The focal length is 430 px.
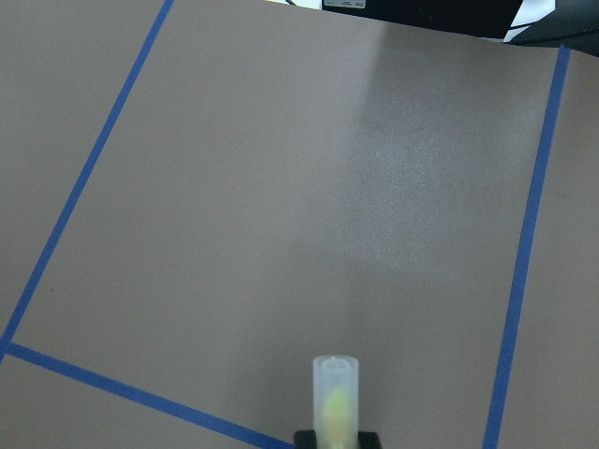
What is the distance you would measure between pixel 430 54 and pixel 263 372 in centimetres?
33.1

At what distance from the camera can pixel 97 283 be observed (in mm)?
383

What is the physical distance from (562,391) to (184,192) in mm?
351

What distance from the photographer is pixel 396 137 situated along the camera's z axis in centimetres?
39.6

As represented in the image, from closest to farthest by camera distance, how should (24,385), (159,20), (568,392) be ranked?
(568,392) < (24,385) < (159,20)

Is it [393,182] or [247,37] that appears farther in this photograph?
[247,37]

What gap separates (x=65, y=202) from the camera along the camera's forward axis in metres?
0.410

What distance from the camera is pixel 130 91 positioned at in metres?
0.439

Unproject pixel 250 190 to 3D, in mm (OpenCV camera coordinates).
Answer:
(-45, -30, 395)

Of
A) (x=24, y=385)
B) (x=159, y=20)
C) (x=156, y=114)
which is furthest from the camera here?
(x=159, y=20)

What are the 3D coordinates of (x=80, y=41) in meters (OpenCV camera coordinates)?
(-0.236, -0.196, 0.464)

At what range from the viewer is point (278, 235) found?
0.380 meters

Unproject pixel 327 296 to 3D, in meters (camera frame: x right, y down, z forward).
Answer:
(0.023, 0.061, 0.361)

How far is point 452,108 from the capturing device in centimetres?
39.9

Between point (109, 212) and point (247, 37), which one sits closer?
point (109, 212)

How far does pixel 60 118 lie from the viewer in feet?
1.436

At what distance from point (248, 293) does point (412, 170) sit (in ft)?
0.590

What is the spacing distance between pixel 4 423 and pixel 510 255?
0.442 meters

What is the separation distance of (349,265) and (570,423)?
0.655 ft

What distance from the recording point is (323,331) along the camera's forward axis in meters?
0.353

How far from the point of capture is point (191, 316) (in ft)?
1.203

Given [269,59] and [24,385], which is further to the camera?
[269,59]

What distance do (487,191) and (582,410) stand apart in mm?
182
